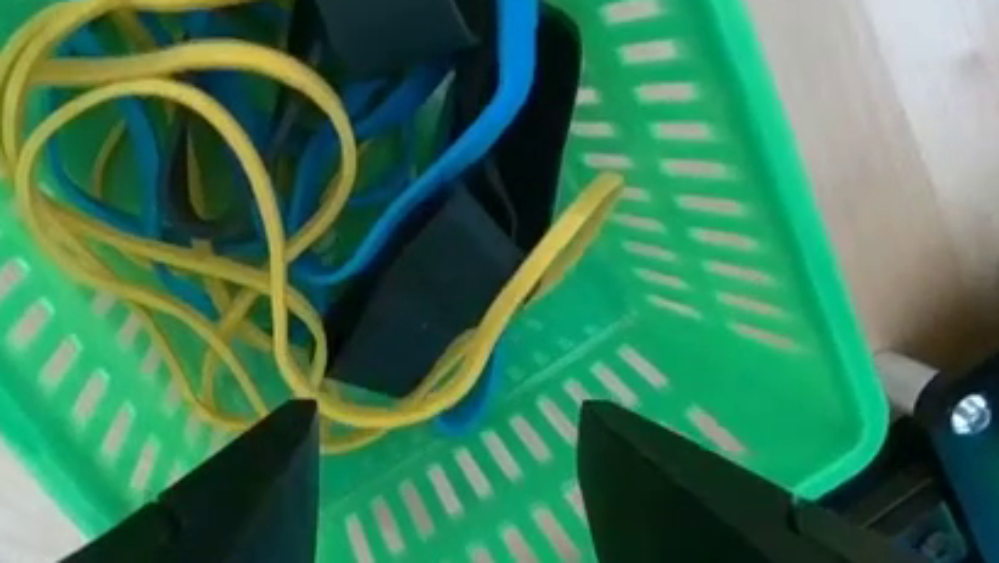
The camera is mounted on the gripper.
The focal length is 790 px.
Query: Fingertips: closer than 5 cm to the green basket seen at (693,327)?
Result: no
